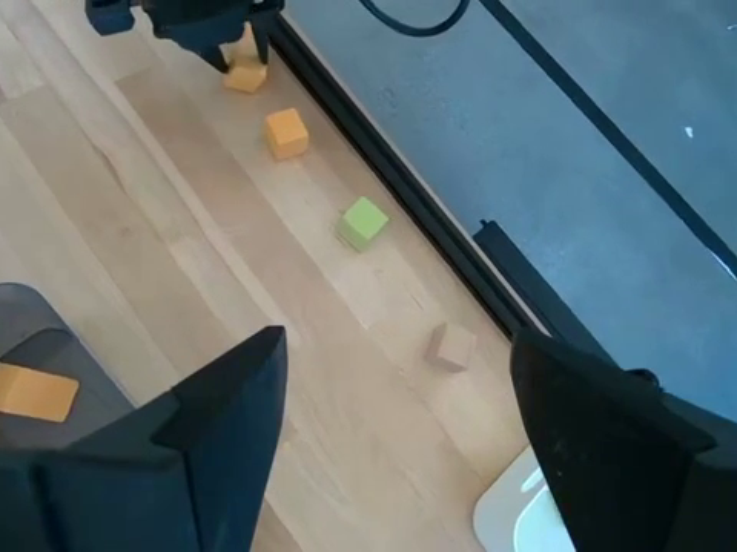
Nudge the plain tan block @ (x=23, y=391) a little leftward in the picture: are the light green cube @ (x=361, y=223) and the plain tan block @ (x=23, y=391) then further apart or closer together? -> further apart
Tapping the plain tan block @ (x=23, y=391) on its left edge sends it which way, toward the centre or away from the centre of the image? -> toward the centre
After rotating the image 180 degrees, would the plain tan block @ (x=23, y=391) be shown lower than the small tan block @ (x=286, y=132)? -> no
